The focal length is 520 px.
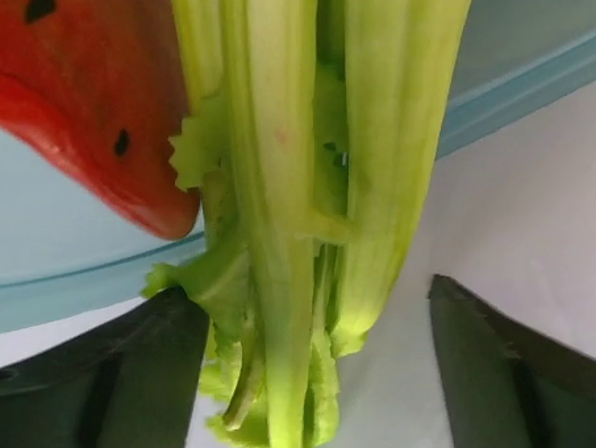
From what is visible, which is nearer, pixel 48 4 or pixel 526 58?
pixel 48 4

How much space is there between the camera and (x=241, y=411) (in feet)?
0.438

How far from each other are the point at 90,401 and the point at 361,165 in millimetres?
58

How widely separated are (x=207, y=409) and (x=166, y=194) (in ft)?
0.306

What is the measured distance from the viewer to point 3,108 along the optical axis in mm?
69

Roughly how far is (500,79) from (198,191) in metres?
0.087

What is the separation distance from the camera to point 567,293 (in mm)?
134

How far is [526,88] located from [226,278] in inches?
3.74

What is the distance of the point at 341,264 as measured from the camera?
4.35 inches

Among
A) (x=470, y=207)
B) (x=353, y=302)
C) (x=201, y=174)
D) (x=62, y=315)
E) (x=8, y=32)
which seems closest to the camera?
(x=8, y=32)

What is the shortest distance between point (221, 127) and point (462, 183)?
8.4cm

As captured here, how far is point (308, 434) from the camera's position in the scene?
5.77 inches

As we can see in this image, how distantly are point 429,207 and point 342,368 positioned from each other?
5.4cm

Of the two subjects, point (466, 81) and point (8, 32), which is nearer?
point (8, 32)

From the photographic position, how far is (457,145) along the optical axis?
145 mm

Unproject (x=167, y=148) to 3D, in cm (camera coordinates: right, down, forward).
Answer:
(-2.4, -1.4, 9.8)

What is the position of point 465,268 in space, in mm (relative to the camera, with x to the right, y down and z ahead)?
(47, 13, 144)

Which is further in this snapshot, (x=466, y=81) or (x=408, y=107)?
(x=466, y=81)

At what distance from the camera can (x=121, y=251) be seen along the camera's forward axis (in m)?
0.189

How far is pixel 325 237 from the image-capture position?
0.098m

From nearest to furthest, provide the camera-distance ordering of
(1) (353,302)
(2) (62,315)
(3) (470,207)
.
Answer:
(1) (353,302) → (3) (470,207) → (2) (62,315)

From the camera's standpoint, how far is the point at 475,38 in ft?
0.441

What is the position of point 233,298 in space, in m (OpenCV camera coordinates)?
(-0.014, 0.016, 0.114)
